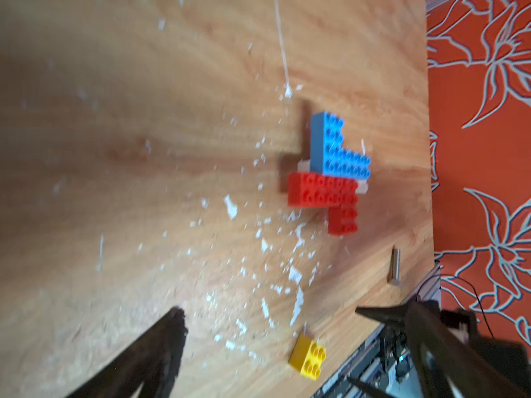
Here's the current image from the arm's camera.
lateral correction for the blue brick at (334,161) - right
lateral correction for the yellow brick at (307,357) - right
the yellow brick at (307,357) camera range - 23.8 centimeters
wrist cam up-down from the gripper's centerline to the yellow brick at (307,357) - 16.7 centimeters down
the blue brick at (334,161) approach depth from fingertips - 16.8 centimeters
